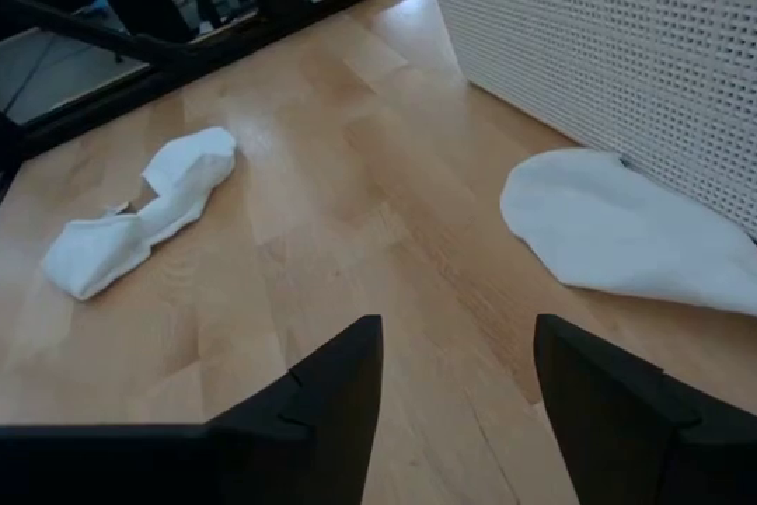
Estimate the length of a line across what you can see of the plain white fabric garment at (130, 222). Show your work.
True size ≈ 16.3 cm
Edge pixels: (55, 283), (233, 140)
Apparent size = √((233 - 55)² + (283 - 140)²) = 228 px
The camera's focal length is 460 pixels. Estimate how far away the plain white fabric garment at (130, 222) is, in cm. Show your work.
Depth = focal length · true size / apparent size = 460 · 16.3 / 228 = 32.9 cm
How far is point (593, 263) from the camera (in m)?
0.196
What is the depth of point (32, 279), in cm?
33.7
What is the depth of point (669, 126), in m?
0.199
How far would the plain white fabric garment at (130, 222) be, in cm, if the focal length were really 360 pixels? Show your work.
Depth = focal length · true size / apparent size = 360 · 16.3 / 228 = 25.7 cm
